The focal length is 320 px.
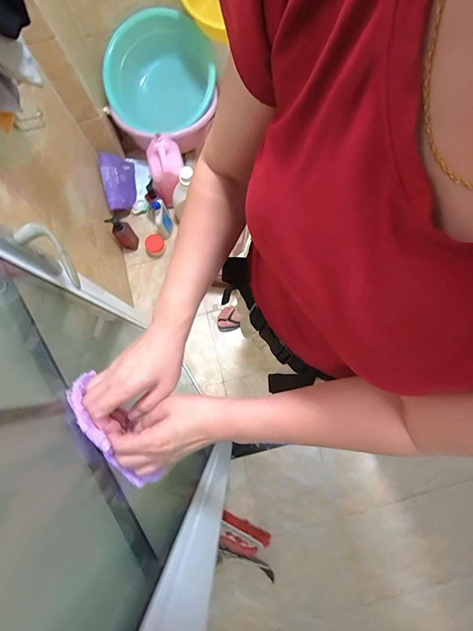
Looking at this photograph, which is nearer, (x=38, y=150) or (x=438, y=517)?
(x=38, y=150)

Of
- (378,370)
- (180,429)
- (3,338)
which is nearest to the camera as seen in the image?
(378,370)

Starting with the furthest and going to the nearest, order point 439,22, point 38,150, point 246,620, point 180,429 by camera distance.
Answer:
point 246,620 → point 38,150 → point 180,429 → point 439,22

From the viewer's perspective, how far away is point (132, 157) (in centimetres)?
140.1

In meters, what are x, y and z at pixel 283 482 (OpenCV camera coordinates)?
(0.180, 0.647, 1.247)

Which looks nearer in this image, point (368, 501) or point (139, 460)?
point (139, 460)

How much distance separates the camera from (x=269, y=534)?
1.166m

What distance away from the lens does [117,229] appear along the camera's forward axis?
1.231m

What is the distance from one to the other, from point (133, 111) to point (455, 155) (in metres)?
1.531

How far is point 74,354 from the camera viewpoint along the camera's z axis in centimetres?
117.3

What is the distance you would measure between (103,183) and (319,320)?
4.273ft

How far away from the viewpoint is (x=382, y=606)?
111.5 cm

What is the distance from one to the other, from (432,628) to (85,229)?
1805 millimetres

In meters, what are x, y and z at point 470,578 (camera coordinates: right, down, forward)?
(0.818, 0.918, 1.128)

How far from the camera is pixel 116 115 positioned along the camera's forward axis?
1302 mm

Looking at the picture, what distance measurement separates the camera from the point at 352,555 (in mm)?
1162

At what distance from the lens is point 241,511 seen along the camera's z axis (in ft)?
3.887

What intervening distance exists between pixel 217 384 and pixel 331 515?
63.7cm

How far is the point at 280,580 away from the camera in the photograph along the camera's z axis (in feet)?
3.795

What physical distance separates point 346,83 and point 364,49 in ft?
0.051

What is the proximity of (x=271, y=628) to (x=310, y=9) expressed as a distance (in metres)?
1.597

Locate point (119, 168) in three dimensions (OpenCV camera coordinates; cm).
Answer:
(-48.8, -61.3, 134.8)

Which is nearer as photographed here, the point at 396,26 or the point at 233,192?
the point at 396,26
